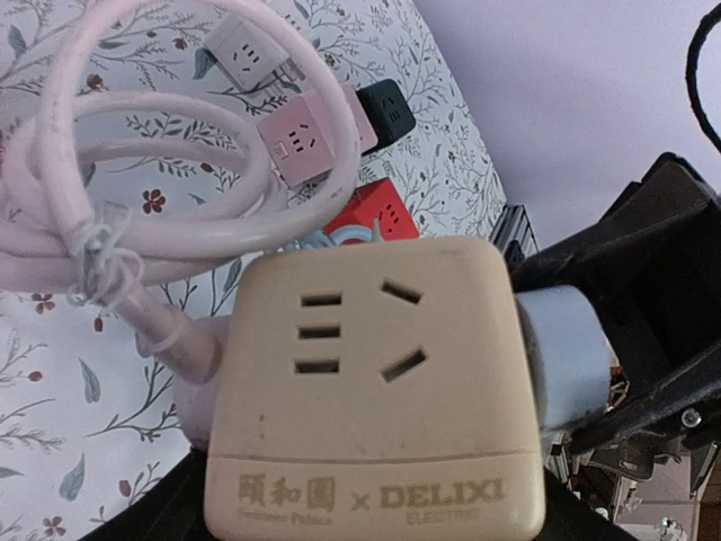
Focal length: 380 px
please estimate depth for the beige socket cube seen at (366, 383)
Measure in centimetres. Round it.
I'd estimate 6 centimetres.

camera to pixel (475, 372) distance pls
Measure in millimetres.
Depth: 59 millimetres.

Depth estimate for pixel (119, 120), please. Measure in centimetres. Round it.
I'd say 20 centimetres.

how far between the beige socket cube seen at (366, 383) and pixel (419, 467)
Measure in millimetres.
That's roughly 18 millimetres.

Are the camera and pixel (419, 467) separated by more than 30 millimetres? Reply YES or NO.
YES

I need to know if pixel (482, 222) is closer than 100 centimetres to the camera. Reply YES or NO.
YES

